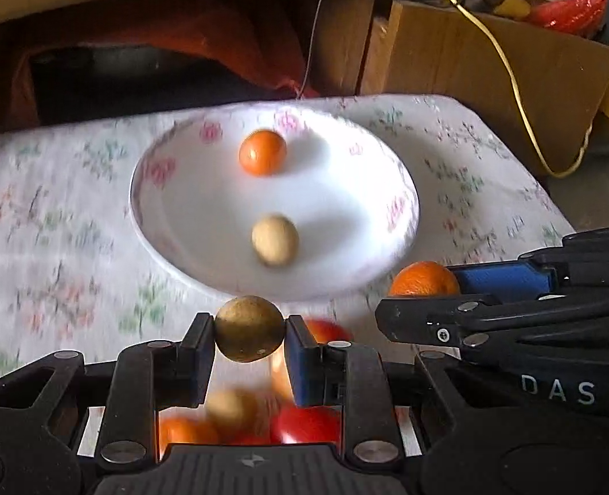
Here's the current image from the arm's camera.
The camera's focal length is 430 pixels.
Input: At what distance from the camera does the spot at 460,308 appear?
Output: The camera is 13.6 cm from the spot at 460,308.
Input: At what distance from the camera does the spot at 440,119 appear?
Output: The camera is 39.4 cm from the spot at 440,119.
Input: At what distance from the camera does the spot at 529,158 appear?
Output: The camera is 52.7 cm from the spot at 529,158.
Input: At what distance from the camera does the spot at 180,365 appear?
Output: The camera is 10.4 cm from the spot at 180,365.
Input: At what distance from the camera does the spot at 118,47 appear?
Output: The camera is 37.1 cm from the spot at 118,47.
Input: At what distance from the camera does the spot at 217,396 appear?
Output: The camera is 18.7 cm from the spot at 217,396.
